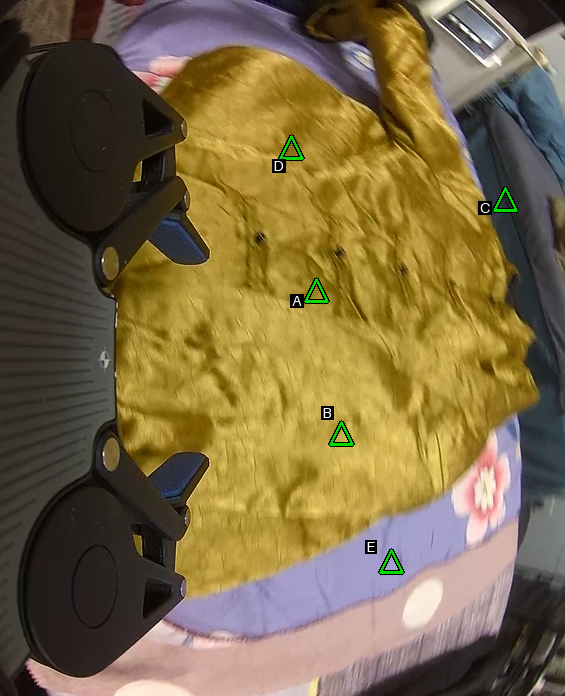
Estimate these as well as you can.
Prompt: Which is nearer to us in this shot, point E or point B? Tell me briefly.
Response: Should be point B.

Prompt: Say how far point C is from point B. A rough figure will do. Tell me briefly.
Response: Estimated: 110 cm.

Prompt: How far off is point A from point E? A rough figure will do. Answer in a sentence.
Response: It's about 28 cm.

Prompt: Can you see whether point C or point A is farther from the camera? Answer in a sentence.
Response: I'd go with point C.

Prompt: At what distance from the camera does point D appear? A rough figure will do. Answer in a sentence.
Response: It's about 27 cm away.

